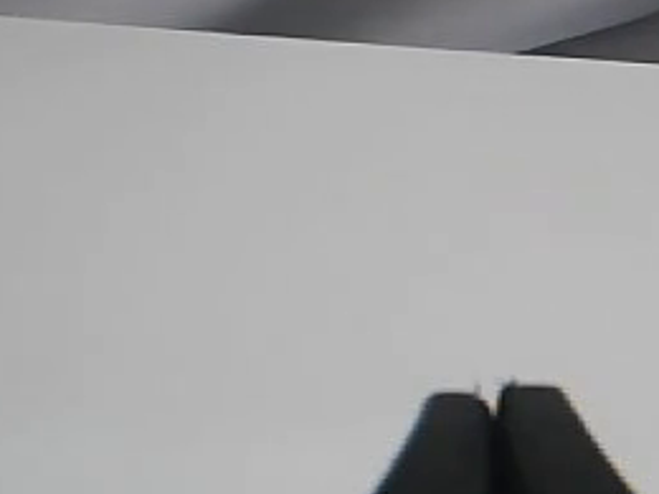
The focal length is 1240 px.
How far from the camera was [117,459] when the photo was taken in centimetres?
35.9

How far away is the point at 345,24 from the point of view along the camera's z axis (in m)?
0.702

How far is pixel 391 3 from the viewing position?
0.700 metres

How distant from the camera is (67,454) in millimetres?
362
